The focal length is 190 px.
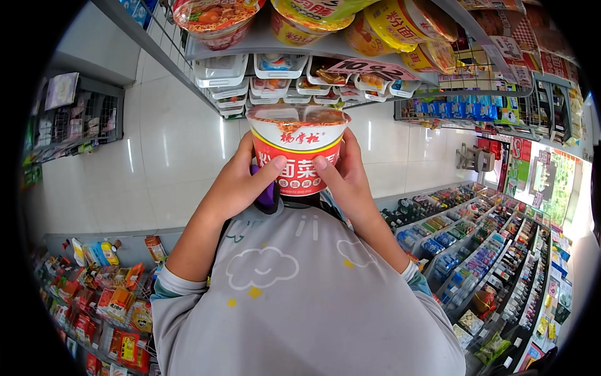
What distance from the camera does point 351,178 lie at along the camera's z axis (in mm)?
265

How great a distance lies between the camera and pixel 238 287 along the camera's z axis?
0.186 m

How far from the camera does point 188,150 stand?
1.189 meters

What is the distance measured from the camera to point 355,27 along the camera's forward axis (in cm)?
28.1

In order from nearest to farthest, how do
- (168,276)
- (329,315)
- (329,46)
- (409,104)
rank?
(329,315)
(168,276)
(329,46)
(409,104)

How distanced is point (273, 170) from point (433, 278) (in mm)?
1474

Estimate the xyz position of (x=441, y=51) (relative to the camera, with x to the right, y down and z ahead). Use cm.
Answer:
(32.5, -35.2, 31.3)

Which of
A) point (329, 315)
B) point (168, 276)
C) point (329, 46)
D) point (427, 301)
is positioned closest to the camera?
point (329, 315)

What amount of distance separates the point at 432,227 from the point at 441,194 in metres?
0.851

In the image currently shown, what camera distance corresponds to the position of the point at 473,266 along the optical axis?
2.868ft

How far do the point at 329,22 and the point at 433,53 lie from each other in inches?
11.22

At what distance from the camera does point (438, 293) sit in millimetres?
947

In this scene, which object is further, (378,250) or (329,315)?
(378,250)

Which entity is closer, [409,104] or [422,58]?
[422,58]

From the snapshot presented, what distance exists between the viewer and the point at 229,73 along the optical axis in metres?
0.403

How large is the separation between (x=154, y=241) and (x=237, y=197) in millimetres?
1301

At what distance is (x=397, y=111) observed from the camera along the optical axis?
163.7 cm

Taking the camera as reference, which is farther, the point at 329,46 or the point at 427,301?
the point at 329,46

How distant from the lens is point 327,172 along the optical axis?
240 millimetres

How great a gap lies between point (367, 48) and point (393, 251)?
0.411 metres

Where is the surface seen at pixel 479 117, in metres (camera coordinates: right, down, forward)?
(1.071, -0.462, 0.834)

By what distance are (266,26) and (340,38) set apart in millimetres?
163

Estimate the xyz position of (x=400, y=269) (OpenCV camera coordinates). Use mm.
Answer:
(166, 157, 322)
